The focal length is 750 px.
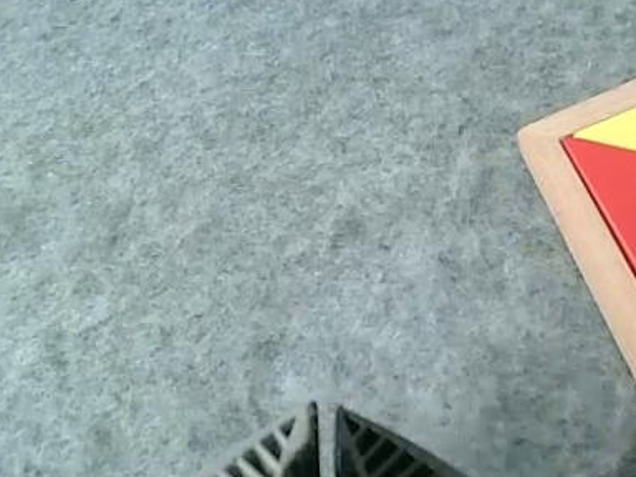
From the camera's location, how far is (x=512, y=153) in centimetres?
22.1

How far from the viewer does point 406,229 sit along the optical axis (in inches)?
8.70

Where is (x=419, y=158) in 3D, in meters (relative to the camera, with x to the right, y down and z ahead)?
(0.032, -0.025, 0.234)

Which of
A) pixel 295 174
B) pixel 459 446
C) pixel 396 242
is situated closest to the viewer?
pixel 459 446

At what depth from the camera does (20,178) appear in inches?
12.02

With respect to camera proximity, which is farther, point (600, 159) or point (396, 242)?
point (396, 242)

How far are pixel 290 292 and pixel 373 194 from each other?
0.131ft

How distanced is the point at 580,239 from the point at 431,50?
99 millimetres

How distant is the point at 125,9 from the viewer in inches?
13.49

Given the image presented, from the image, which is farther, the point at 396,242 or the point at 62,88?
the point at 62,88

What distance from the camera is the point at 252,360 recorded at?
0.22 m

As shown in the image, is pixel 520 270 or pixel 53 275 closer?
pixel 520 270

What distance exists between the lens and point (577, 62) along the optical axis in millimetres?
232

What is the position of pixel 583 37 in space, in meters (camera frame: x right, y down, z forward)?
(0.084, -0.064, 0.236)

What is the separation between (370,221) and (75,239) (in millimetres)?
111

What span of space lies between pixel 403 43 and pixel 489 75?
38 millimetres

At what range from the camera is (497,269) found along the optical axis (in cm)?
20.2

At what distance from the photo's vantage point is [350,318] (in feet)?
0.69

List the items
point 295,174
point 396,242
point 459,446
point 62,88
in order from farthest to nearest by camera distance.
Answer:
point 62,88 → point 295,174 → point 396,242 → point 459,446

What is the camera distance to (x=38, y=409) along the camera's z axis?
238mm

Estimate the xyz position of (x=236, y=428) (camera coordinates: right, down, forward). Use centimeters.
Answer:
(-2.3, 5.3, 20.8)

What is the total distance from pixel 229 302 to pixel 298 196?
0.135 ft
